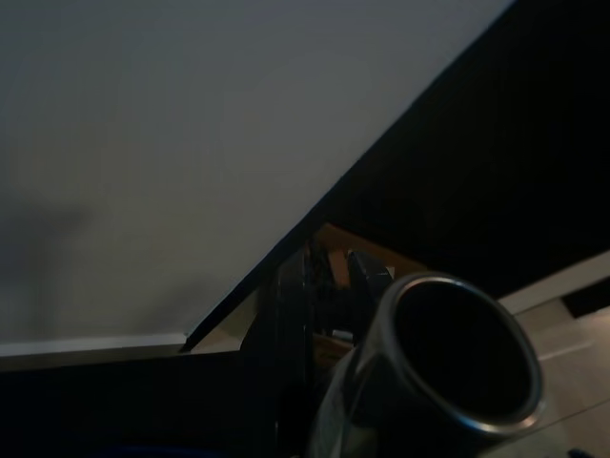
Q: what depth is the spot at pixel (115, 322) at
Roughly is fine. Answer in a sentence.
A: The camera sees the spot at pixel (115, 322) at a depth of 568 millimeters.
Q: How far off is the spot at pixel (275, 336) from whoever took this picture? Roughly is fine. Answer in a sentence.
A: The camera sees the spot at pixel (275, 336) at a depth of 76 millimeters.
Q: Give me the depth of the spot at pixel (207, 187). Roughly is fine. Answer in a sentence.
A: The depth at the spot at pixel (207, 187) is 367 millimeters.
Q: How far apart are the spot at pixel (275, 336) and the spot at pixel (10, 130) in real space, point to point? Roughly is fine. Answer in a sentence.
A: Measured point to point, the spot at pixel (275, 336) and the spot at pixel (10, 130) are 277 millimeters apart.
